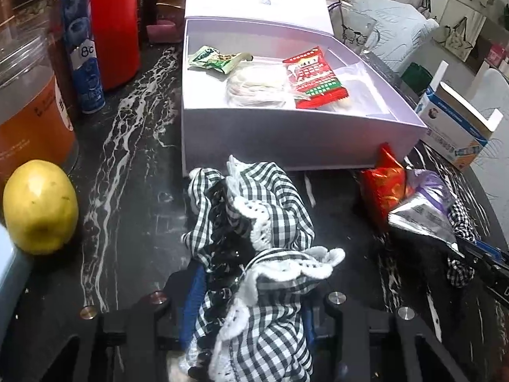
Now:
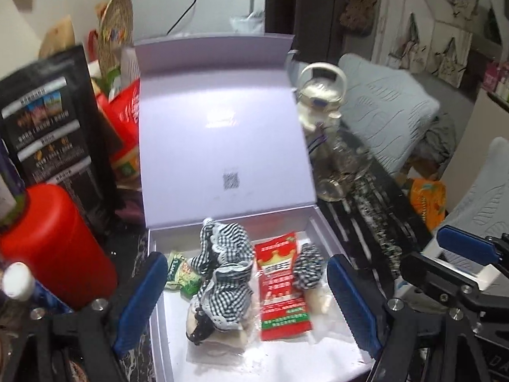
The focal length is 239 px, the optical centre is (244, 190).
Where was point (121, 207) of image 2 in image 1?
[155, 22]
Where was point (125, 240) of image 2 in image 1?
[150, 51]
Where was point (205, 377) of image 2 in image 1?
hidden
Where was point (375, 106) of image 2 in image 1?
[382, 25]
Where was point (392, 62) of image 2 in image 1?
hidden
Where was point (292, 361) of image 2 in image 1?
hidden
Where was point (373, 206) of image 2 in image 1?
hidden
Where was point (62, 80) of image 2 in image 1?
out of view
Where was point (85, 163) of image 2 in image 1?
out of view
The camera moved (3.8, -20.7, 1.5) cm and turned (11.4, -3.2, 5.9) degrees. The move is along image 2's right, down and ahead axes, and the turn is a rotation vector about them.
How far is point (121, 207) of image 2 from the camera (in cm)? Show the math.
Match in image 1: (155, 22)
Lens distortion: too large to triangulate
Depth ≈ 32.1 cm
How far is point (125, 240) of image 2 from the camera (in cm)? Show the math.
Match in image 1: (150, 51)
Lens distortion: too large to triangulate
Depth ≈ 32.3 cm
